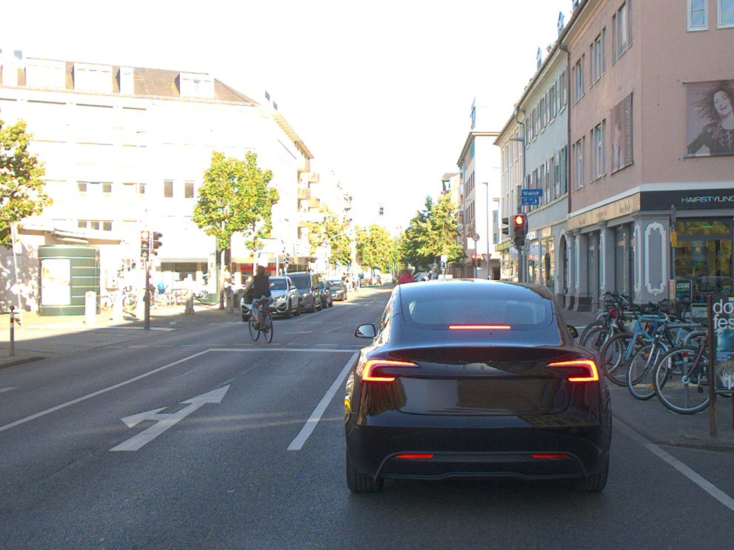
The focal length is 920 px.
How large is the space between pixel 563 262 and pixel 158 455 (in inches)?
1428

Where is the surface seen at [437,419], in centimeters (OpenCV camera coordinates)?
(43, 85, 565)

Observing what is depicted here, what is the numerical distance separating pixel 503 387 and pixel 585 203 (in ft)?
102

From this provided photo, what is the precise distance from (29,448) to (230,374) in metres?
6.03

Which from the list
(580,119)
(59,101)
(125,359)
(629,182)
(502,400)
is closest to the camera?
(502,400)

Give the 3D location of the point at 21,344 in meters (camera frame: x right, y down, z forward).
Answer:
(-8.26, 1.59, 22.90)

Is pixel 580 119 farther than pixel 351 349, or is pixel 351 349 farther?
pixel 580 119

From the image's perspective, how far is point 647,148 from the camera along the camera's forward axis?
26.8m

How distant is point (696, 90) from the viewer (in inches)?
1031

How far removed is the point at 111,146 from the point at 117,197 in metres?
4.26

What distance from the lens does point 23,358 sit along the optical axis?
18841 mm

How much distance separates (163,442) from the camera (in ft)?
28.2

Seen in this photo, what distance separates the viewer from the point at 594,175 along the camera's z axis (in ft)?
113

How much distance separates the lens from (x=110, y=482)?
22.8 ft

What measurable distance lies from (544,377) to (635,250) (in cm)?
2278

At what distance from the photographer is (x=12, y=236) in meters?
34.8

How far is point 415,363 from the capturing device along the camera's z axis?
579cm

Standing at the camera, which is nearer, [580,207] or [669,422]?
[669,422]

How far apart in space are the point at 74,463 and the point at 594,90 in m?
29.3

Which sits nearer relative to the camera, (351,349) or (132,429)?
(132,429)

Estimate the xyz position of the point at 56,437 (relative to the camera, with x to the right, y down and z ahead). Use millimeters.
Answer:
(-3019, 1511, 9258)

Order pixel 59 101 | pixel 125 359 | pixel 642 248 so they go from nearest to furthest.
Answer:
1. pixel 125 359
2. pixel 642 248
3. pixel 59 101

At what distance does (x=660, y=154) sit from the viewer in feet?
87.3
